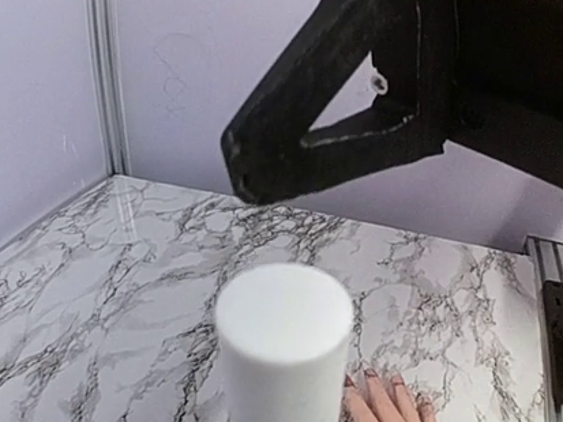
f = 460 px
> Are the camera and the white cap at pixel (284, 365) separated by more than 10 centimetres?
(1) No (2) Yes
(1)
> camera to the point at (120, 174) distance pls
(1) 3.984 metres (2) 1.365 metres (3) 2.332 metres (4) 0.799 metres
(4)
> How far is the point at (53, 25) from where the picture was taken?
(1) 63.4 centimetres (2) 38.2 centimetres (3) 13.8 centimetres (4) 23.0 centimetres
(1)
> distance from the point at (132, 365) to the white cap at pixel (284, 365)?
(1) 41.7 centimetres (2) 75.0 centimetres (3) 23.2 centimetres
(1)
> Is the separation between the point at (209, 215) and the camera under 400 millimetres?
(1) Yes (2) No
(2)
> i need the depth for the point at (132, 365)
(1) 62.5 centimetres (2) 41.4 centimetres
(2)
